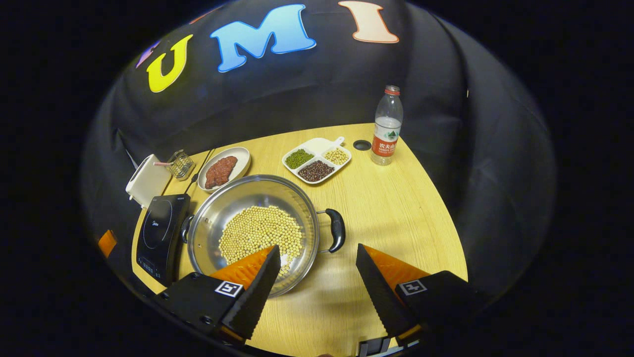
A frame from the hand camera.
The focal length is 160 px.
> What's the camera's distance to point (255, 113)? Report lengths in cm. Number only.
52.0
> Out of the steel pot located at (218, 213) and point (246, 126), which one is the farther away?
point (246, 126)
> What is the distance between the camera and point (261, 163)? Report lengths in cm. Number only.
47.4
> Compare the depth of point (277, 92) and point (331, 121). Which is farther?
point (331, 121)
